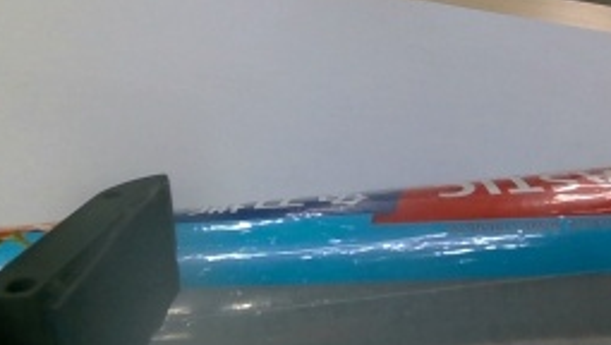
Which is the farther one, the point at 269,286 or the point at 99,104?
the point at 99,104

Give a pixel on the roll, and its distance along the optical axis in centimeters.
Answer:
(391, 238), 13.2 centimeters

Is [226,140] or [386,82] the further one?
[386,82]

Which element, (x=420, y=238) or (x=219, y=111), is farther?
(x=219, y=111)

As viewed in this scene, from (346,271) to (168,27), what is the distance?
271 mm

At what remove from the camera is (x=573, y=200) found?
5.22 inches

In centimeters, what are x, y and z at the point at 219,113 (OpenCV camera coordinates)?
(-4.3, -3.0, 27.3)

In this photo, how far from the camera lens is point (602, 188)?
0.442ft

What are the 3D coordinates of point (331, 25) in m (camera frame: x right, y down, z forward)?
(0.018, -0.097, 0.343)

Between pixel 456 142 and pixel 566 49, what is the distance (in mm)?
121

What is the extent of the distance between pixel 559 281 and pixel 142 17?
1.056 feet

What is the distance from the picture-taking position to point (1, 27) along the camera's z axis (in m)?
0.363

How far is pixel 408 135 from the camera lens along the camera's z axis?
250 millimetres

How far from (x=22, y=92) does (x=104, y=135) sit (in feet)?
0.234

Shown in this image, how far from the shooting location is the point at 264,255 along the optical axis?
0.121 m

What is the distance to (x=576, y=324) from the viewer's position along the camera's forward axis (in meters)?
0.131

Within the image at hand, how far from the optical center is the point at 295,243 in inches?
5.16

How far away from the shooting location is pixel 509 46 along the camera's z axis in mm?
307
